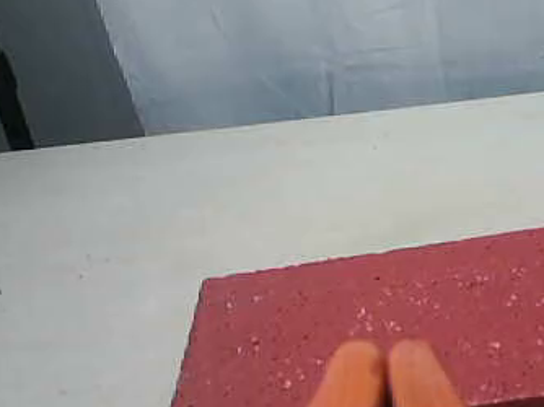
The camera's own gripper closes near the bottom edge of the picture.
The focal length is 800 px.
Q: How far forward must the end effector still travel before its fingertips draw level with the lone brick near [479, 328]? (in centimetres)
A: 20.6 centimetres
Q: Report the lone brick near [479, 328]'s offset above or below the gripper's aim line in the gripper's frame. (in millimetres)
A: down by 107 millimetres
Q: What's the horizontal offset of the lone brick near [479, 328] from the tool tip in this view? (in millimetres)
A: right by 43 millimetres
